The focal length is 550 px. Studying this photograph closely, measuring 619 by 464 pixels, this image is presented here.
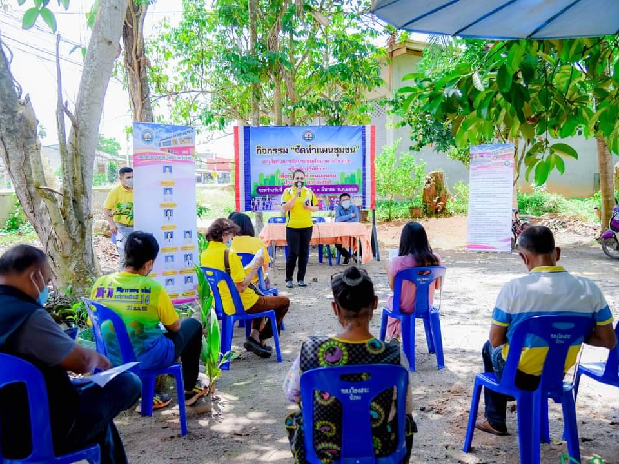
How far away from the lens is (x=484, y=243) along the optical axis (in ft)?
38.1

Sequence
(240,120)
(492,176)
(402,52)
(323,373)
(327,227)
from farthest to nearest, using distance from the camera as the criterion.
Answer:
1. (402,52)
2. (240,120)
3. (492,176)
4. (327,227)
5. (323,373)

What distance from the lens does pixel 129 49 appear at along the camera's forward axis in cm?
719

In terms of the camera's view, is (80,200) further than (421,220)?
No

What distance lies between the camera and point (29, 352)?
2071mm

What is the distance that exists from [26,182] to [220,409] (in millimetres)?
3057

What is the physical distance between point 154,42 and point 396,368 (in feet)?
42.9

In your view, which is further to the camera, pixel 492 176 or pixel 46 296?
pixel 492 176

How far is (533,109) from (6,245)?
1019 cm

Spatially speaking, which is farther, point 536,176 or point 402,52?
point 402,52

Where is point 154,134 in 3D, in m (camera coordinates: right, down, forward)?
(-1.65, -1.04, 5.80)

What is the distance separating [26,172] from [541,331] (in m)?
4.68

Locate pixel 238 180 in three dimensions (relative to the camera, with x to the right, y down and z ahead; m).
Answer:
(-1.31, -0.94, 9.97)

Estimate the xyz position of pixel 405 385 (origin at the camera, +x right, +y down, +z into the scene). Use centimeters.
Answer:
(37, 59, 211)

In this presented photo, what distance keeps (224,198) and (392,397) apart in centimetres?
2214

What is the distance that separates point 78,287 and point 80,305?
417mm

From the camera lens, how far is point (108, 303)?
124 inches

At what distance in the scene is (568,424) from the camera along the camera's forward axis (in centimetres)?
268

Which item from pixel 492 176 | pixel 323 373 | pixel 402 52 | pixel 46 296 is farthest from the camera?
pixel 402 52

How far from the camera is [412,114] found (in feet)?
43.1

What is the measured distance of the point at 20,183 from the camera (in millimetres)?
5165

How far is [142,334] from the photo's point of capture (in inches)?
124

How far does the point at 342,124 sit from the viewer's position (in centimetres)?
1207
